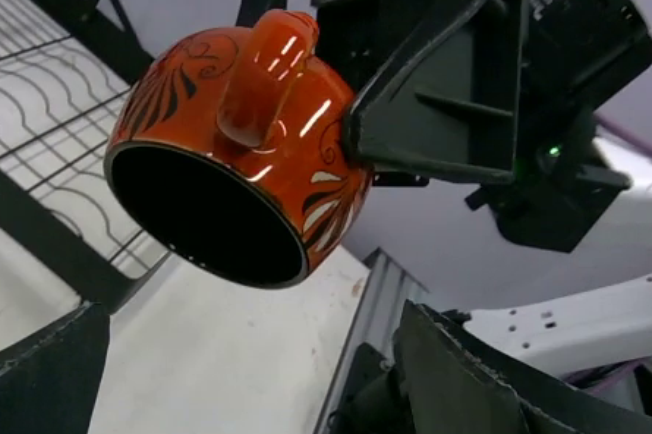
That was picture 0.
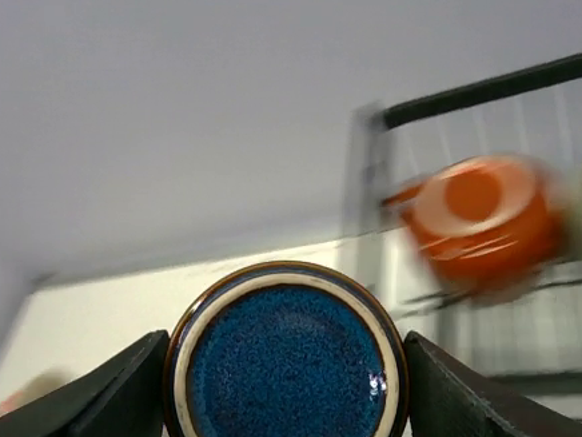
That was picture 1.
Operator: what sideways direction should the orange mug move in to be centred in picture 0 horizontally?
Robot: Right
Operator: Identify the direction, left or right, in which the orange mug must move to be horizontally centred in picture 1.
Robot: Left
